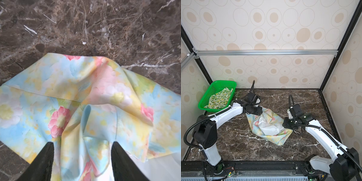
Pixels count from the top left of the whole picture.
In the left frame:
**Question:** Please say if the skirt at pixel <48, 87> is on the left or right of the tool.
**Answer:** Left

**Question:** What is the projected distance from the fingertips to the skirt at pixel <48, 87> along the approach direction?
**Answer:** ~94 millimetres

